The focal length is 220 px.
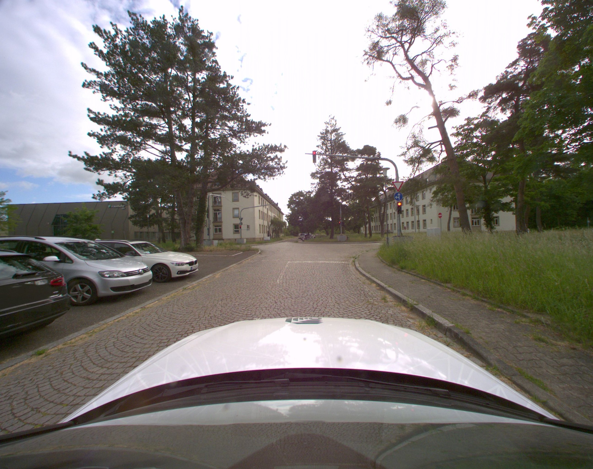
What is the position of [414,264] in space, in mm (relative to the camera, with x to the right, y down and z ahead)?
(3999, 1096, 7774)

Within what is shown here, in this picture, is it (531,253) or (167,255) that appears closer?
(531,253)

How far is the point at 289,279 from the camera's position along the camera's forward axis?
24.8 feet

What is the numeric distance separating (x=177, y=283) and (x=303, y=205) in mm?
52515

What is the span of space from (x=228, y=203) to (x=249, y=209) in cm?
480

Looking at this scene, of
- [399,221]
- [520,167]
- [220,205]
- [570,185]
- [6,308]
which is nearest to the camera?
[6,308]

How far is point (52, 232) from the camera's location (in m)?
50.1

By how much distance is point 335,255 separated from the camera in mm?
15336

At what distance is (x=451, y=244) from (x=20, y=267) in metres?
10.0

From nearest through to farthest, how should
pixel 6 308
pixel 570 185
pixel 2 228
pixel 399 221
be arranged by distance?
pixel 6 308
pixel 570 185
pixel 2 228
pixel 399 221

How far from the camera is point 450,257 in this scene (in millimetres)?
6312

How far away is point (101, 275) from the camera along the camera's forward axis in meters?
5.34

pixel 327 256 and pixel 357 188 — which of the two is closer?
pixel 327 256

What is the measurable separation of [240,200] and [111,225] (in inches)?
1166

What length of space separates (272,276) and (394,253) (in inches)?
241

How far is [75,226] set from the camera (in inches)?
1399

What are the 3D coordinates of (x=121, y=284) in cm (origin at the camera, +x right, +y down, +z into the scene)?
(-445, 125, 552)

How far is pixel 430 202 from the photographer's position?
1751 cm

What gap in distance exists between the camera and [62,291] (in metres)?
3.66

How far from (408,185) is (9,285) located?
2044 centimetres

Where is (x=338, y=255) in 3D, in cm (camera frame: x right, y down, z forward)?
(259, 156, 1535)

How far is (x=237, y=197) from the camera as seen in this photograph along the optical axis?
181 feet
